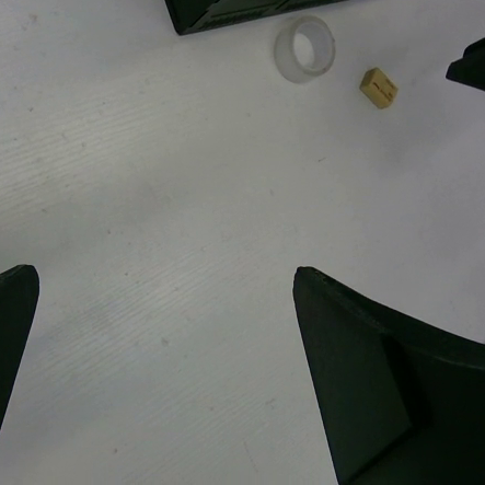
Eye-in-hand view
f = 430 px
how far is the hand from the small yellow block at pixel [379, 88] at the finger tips 0.332 metres
